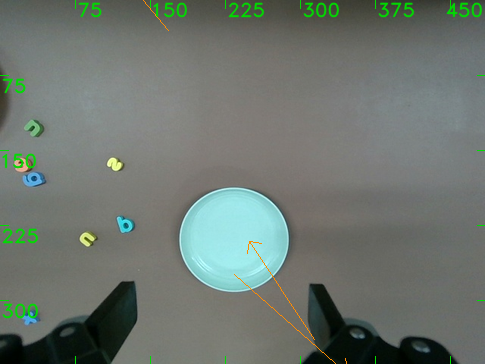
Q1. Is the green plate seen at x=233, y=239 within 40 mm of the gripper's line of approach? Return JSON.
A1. {"result": false}

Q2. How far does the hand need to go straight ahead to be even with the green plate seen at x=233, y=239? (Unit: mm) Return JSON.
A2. {"result_mm": 381}

